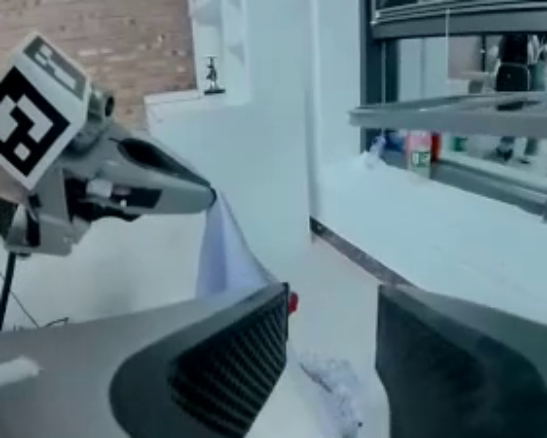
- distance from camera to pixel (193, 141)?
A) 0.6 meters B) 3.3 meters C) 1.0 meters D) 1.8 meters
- C
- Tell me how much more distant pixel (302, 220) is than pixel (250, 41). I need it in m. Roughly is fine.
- 0.5 meters
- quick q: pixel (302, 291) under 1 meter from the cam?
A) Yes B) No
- B
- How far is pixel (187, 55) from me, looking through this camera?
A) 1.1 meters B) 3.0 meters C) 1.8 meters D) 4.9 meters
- C
